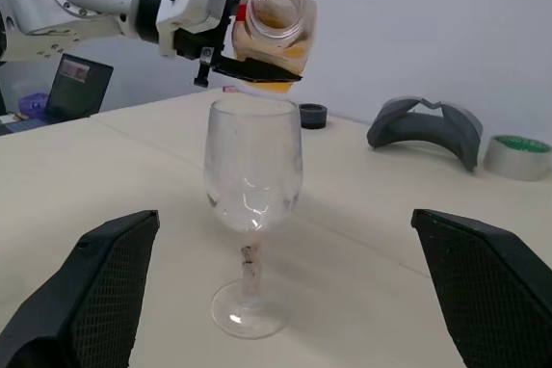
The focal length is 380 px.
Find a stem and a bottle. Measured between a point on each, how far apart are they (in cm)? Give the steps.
Stem: at (250, 250), depth ≈ 27.8 cm
Bottle: at (275, 24), depth ≈ 27.2 cm
Difference across the image ≈ 16.5 cm
Depth difference = 27.8 − 27.2 = 0.6 cm
Straight-line distance = √(difference across the image² + depth difference²) = √(16.5² + 0.6²) = 16.5 cm
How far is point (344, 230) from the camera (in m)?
0.423
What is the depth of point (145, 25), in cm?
28.8
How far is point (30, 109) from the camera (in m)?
1.085
